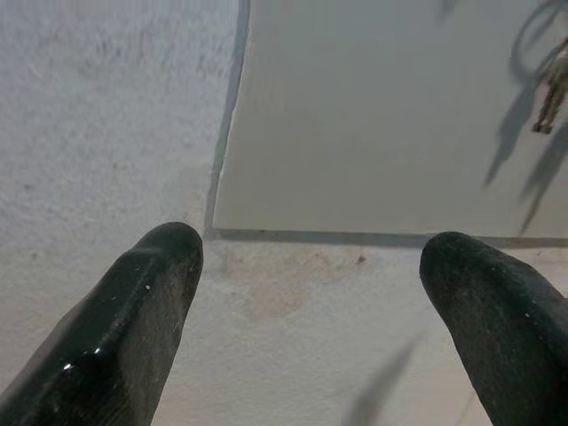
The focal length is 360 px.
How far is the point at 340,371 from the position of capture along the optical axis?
24.5 centimetres

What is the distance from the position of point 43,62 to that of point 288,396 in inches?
8.80

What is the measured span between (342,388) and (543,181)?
0.196 metres

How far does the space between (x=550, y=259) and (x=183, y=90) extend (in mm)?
296

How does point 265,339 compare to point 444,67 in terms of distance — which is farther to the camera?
point 265,339

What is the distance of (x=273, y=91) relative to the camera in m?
0.148

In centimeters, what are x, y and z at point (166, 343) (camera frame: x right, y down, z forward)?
(-2.7, 2.9, 7.8)

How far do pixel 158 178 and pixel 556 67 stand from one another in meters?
0.215

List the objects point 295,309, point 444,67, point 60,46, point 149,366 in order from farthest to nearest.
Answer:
point 295,309 > point 444,67 > point 60,46 > point 149,366

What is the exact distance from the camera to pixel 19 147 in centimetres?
12.4

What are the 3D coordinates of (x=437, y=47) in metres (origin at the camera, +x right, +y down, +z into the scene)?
(0.068, -0.076, 0.165)

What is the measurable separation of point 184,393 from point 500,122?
0.234m

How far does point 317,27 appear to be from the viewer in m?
0.143

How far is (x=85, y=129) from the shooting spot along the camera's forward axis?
0.130 m

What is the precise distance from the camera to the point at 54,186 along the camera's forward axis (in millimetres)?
134

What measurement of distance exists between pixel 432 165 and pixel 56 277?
188 mm

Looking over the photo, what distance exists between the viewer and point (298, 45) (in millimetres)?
143

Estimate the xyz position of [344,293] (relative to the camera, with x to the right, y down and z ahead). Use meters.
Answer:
(0.033, 0.049, 0.214)

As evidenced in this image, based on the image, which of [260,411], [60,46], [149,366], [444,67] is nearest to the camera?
[149,366]

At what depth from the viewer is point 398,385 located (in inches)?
10.98

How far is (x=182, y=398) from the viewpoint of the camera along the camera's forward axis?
0.663ft

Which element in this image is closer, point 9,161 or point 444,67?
point 9,161

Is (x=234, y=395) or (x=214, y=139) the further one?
(x=234, y=395)
